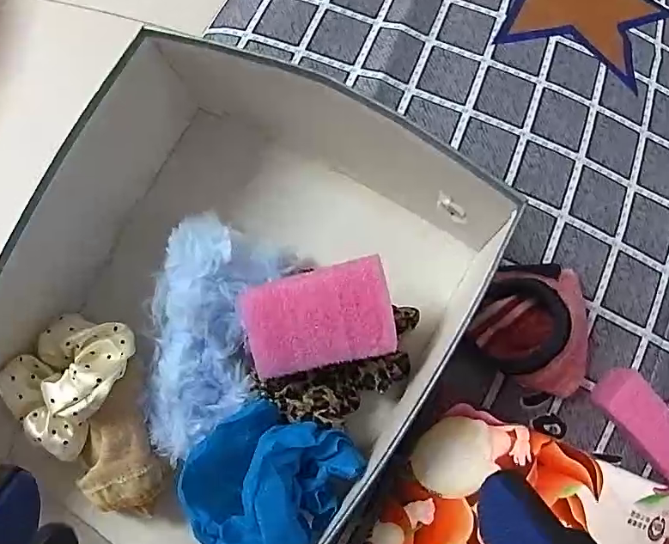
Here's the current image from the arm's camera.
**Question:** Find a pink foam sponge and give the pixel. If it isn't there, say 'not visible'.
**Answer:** column 647, row 424

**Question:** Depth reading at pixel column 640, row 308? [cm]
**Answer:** 28.3 cm

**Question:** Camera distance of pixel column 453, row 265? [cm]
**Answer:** 29.8 cm

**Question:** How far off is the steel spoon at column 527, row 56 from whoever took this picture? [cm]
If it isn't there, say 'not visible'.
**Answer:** not visible

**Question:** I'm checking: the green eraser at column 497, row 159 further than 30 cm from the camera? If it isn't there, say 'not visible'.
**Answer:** not visible

